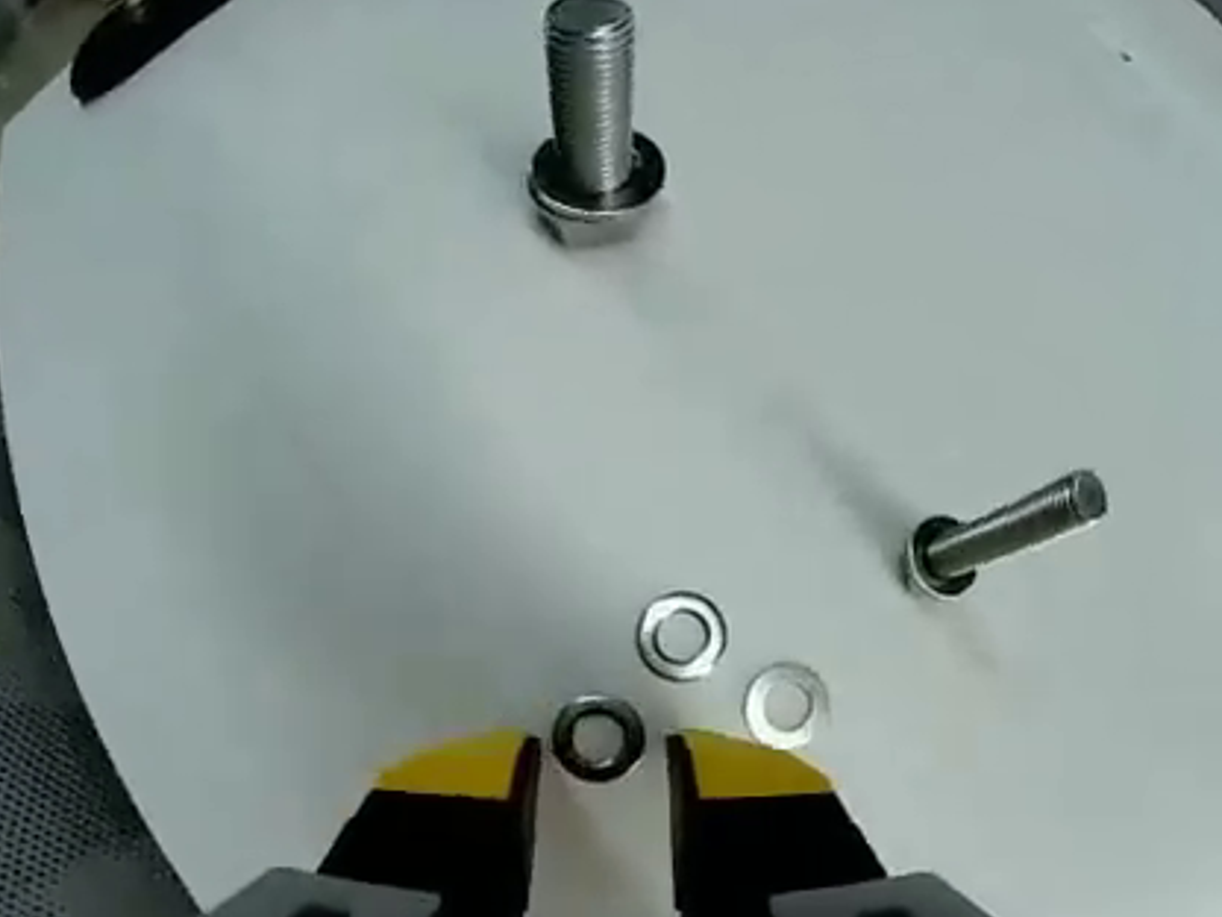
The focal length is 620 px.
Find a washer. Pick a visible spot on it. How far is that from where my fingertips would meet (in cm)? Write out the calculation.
Where the fingertips would meet: pixel (631, 718), depth ~ 12.8 cm
Washer: pixel (677, 606), depth ~ 13.1 cm
Ahead = object depth - fingertip depth = 13.1 - 12.8 = 0.3 cm
Right of the fingertips ~ 1.0 cm
Down from the fingertips ~ -2.5 cm
Distance = sqrt(ahead**2 + right**2 + down**2) = sqrt(0.3**2 + 1.0**2 + (-2.5)**2) = 2.7 cm
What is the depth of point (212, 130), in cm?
19.6
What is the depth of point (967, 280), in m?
0.154
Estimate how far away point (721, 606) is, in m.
0.131
